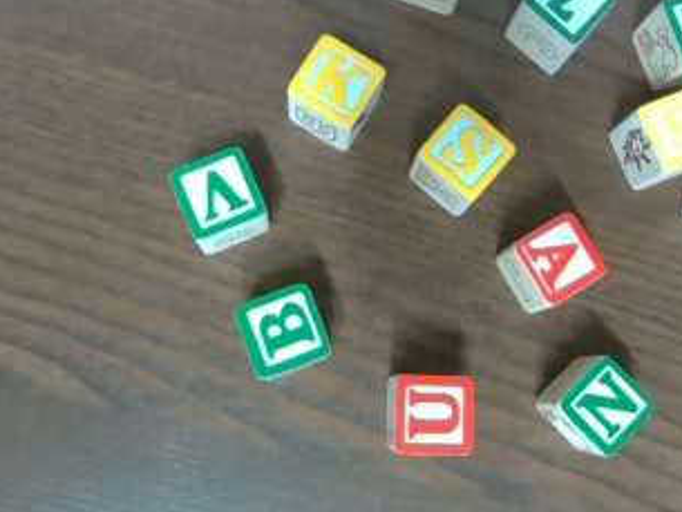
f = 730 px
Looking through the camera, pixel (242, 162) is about two hundred eighty-nine millimetres away.
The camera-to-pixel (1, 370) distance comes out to two hundred ninety-nine millimetres.
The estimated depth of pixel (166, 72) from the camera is three hundred twenty-six millimetres.
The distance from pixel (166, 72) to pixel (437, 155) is one hundred twenty-six millimetres.
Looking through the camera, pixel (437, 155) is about two hundred ninety-five millimetres away.
